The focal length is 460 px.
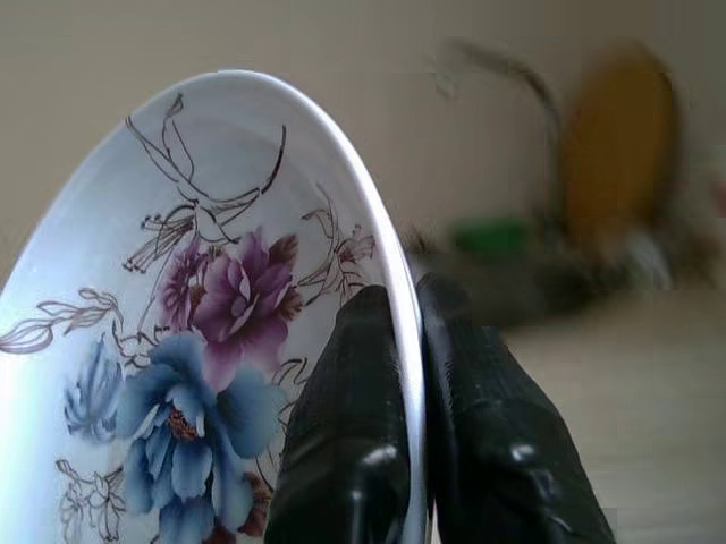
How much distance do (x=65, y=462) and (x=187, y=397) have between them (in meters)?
0.066

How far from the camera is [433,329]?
7.2cm

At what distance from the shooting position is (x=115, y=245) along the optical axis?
0.566 ft

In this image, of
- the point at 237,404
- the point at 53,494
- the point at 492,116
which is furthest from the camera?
the point at 492,116

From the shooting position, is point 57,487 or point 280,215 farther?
point 57,487

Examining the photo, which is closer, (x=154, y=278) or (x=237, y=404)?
(x=237, y=404)

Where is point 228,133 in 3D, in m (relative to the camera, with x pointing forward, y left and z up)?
(0.140, 0.041, 0.041)

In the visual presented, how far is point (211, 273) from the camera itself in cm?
14.7

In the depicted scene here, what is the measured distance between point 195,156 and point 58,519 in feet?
0.426

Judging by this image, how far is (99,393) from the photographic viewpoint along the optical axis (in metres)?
0.166

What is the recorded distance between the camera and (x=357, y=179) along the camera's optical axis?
87 mm

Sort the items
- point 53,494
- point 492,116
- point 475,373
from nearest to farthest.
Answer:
point 475,373
point 53,494
point 492,116

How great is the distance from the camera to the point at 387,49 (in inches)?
32.51

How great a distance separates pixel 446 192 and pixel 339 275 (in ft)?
2.570

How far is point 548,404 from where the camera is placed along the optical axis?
2.46 inches

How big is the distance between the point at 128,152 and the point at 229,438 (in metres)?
0.105

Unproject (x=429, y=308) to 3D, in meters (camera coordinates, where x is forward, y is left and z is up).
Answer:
(0.077, -0.011, -0.007)

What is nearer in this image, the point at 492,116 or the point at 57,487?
the point at 57,487

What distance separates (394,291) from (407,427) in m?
0.021

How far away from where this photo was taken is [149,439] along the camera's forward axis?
5.67 inches

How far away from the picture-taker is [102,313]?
0.174 m

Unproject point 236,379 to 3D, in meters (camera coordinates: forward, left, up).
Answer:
(0.128, 0.035, -0.031)

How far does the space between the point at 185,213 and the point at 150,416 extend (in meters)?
0.068
